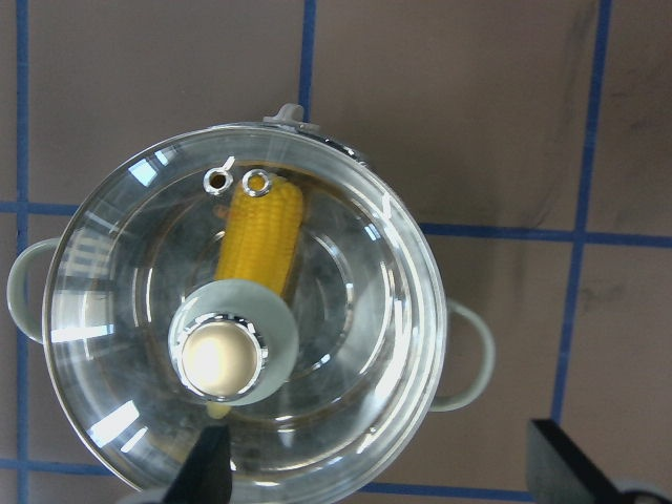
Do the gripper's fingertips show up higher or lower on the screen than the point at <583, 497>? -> higher
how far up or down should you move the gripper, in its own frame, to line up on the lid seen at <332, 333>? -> 2.6 centimeters down
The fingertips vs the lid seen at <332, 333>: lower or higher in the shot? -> lower
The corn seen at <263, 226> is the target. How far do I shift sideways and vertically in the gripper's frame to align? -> 6.3 centimeters to the left; 6.0 centimeters up
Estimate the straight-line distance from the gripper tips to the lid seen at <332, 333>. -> 22.4 centimeters
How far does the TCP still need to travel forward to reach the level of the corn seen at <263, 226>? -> 17.0 centimeters
